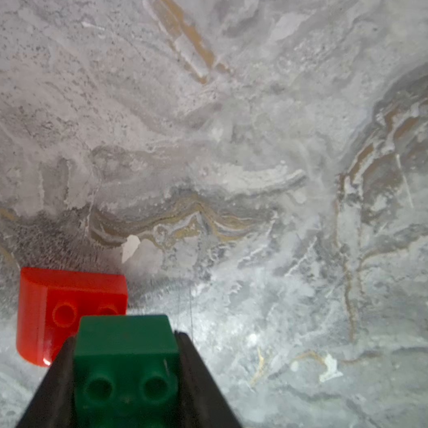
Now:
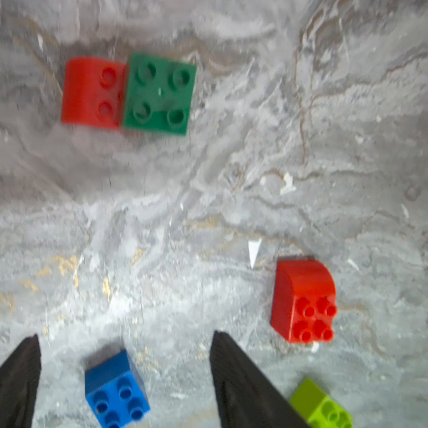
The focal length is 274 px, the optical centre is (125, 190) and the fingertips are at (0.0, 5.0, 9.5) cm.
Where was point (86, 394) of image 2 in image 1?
out of view
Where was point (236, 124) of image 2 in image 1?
[255, 298]
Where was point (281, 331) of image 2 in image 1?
out of view
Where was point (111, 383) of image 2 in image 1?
out of view
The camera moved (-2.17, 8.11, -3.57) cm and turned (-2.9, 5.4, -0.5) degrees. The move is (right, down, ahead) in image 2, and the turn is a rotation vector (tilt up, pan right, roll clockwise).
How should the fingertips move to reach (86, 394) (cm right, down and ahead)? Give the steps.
Same point in image 1: out of view, so can't triangulate
Estimated depth ≈ 16.5 cm
Right of the camera ≈ -2.4 cm
Down from the camera ≈ 11.5 cm
Offset = (right, down, depth) - fingertips = (-2.4, 11.5, 16.5) - (0.0, 5.0, 9.5) = (-2.4, 6.5, 7.0) cm
Would the fingertips close on that exact spot? no
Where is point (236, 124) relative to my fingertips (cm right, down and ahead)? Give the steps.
Same point in image 1: (255, 298)
Lens distortion: small
With the camera's turn undone = (255, 298) rotated by (2.9, -5.4, 0.5) degrees = (222, 279)
Disparity in y = 279 - 124 = 155 px
Pixels from centre = 279 - 190 = 89 px
Depth = (focal length * move down - pixels from centre * move ahead) / disparity = (274 * 8.11 - 89 * (-3.57)) / 155 = (2222.14 - (-317.73)) / 155 = 2539.87 / 155 = 16.4 cm
Right of the camera ≈ 6.7 cm
Down from the camera ≈ -3.7 cm
Offset = (right, down, depth) - fingertips = (6.7, -3.7, 16.4) - (0.0, 5.0, 9.5) = (6.7, -8.7, 6.9) cm
Would the fingertips close on that exact spot? no
